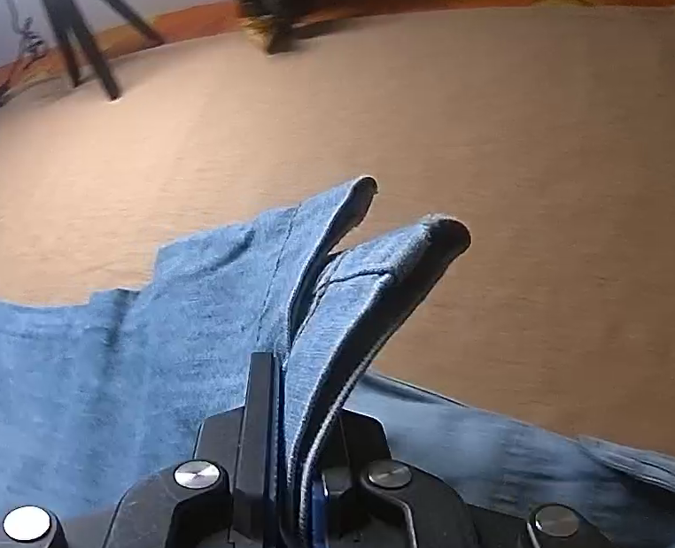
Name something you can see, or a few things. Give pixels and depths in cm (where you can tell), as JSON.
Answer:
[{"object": "pants", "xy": [62, 372]}, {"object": "bed", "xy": [585, 177], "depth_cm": 29.3}]

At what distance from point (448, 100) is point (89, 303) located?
279 mm

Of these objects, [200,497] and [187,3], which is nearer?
[200,497]

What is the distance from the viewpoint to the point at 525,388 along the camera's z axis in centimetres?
23.9

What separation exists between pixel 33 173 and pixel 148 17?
22.0 centimetres

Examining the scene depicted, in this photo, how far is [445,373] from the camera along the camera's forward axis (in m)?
0.252

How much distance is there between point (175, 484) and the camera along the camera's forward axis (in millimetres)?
77

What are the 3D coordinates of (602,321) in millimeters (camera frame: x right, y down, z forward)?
(131, 26, 246)

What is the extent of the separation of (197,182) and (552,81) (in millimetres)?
261

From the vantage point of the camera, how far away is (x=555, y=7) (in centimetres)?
38.9

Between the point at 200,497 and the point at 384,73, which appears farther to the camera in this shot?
the point at 384,73

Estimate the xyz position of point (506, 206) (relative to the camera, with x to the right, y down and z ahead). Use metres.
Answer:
(0.096, -0.036, 0.296)

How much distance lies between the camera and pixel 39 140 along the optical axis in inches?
18.54

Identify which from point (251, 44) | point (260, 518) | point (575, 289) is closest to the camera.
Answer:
point (260, 518)

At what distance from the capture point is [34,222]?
0.399 meters

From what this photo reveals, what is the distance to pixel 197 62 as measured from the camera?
1.528 feet

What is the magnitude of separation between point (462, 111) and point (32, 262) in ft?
1.103

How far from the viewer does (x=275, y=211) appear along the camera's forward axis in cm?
32.5
